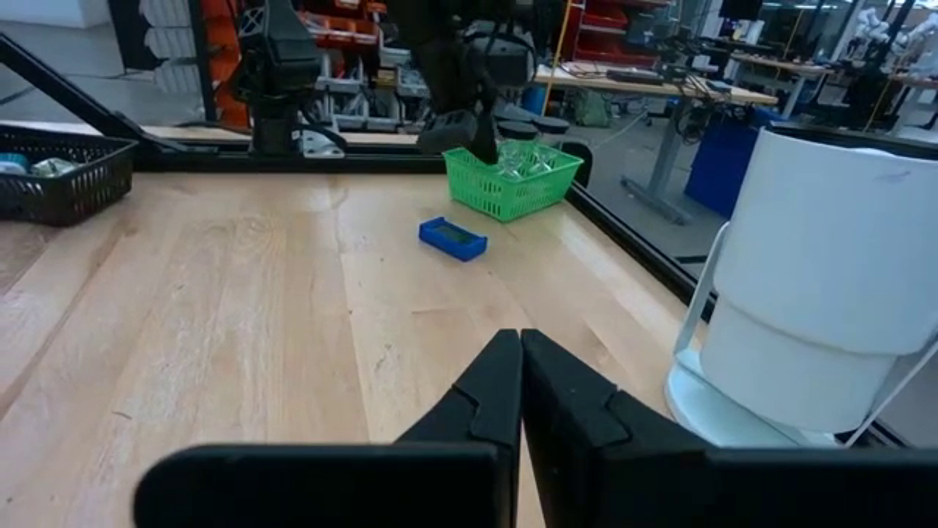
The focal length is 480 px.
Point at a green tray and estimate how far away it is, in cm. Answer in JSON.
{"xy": [506, 198], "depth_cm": 53.4}
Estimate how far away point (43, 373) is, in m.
0.285
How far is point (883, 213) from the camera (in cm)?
20.4
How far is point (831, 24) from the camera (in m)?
4.314
